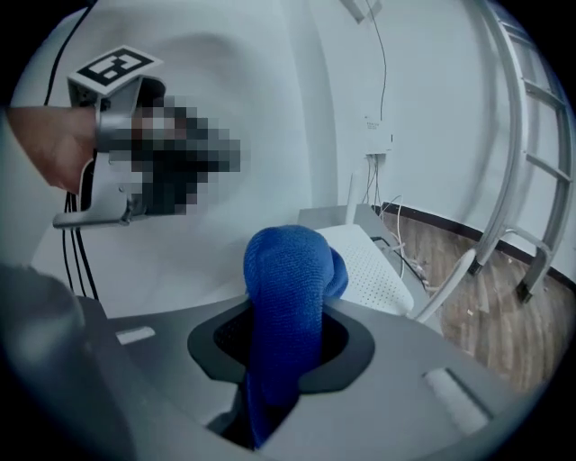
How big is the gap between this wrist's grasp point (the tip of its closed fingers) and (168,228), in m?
0.290

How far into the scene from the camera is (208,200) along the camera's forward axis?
11.38 inches

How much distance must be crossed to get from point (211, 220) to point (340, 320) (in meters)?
0.333

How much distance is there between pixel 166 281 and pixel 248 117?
0.461m

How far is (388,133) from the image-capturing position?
592mm

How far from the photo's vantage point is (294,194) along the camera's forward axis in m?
0.478

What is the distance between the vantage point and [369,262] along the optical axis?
170 mm

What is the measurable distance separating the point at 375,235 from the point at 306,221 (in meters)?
0.174

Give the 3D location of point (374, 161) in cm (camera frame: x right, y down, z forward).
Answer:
(50.3, -37.5, 66.1)

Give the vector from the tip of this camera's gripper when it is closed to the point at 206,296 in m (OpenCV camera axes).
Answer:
(-0.234, 0.156, 0.239)

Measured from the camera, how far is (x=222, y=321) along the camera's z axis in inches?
2.33

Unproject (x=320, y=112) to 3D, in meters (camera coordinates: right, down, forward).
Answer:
(0.104, -0.353, 0.343)

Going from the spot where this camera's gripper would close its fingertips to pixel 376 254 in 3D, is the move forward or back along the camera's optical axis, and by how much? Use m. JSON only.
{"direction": "forward", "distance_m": 0.073}

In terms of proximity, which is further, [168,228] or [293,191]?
[293,191]

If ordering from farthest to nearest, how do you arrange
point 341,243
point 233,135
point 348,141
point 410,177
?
1. point 410,177
2. point 348,141
3. point 233,135
4. point 341,243

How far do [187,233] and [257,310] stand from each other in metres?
0.295

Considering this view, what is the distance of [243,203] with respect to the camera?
0.357 m

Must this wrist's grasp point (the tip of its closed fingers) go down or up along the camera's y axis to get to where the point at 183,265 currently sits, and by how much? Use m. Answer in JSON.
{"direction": "down", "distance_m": 0.042}

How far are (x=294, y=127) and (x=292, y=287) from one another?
1.554ft

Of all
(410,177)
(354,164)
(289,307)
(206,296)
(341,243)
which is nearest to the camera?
(289,307)

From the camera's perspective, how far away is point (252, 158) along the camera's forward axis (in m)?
0.335

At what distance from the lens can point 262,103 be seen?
0.292m

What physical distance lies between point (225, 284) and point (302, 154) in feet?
1.657

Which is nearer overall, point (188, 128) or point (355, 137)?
point (188, 128)

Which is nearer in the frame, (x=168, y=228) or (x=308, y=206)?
(x=168, y=228)

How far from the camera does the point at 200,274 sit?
1.050ft

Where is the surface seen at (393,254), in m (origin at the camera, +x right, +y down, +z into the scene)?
(0.186, 0.048, 0.200)
